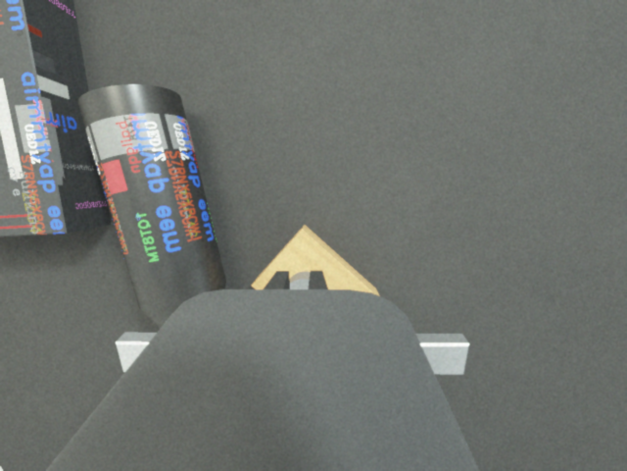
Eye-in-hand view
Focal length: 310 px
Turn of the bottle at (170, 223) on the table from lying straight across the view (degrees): 79 deg
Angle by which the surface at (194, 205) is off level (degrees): 69 deg
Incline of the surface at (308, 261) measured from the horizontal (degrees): 0 deg
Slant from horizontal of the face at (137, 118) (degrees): 28 deg
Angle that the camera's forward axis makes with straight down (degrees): 10 deg
